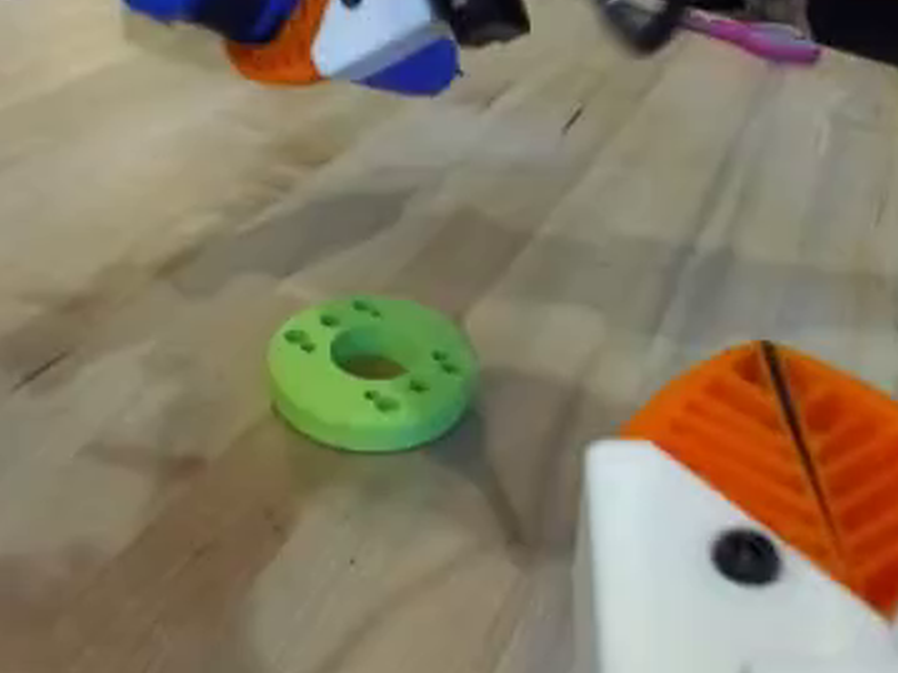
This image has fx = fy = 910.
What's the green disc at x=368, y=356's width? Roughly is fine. about 88 millimeters
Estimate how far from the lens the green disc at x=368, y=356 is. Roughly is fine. about 420 millimeters
